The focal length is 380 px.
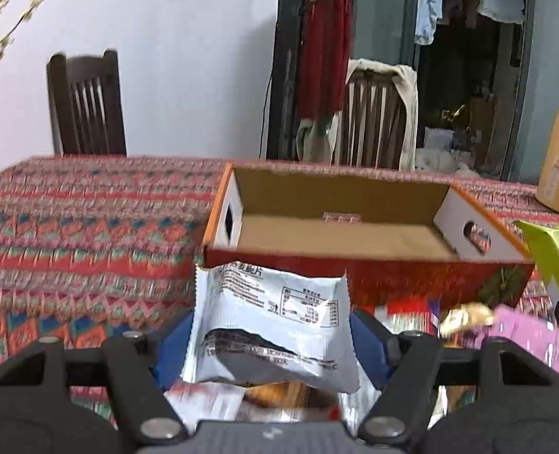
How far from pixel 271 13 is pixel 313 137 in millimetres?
729

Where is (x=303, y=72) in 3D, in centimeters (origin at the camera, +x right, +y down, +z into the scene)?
(10.4, -67.0, 157.3)

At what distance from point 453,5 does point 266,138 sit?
222.1cm

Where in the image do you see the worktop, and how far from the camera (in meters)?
[85,229], 0.452 meters

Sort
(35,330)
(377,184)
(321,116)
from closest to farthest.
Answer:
(35,330) < (377,184) < (321,116)

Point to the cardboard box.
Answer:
(347,234)

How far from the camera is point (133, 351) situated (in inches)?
3.48

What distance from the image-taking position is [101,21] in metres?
0.996

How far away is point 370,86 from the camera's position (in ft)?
5.439

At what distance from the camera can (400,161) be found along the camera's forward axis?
1.788m

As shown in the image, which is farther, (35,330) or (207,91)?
(207,91)

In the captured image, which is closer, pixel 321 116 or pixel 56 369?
pixel 56 369

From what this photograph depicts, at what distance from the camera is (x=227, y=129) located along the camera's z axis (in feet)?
6.525

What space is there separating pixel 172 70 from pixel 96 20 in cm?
85.8

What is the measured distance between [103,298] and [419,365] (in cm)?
32.5

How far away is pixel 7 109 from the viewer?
0.610 m

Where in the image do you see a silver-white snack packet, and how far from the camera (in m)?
(275, 321), 0.146 m

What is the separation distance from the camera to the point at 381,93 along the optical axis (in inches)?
65.76

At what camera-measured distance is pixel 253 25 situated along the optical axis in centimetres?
177.4

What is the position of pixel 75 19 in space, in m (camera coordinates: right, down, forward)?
(-0.553, -0.562, 0.821)
